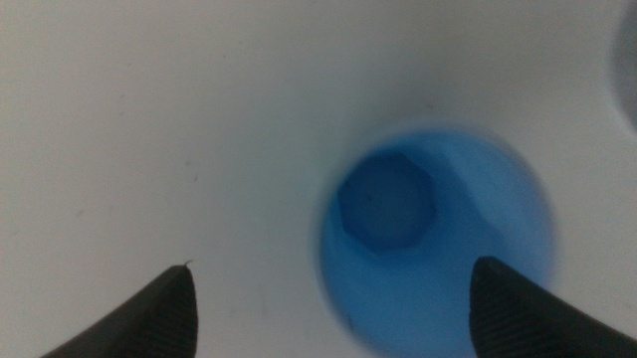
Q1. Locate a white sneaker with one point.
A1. not in this picture

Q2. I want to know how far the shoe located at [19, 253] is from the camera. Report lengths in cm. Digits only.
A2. no shoe in view

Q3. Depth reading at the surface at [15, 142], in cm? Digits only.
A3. 19.9

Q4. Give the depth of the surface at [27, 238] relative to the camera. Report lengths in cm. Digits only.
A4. 20.2

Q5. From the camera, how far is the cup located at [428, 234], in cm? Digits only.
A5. 20.9

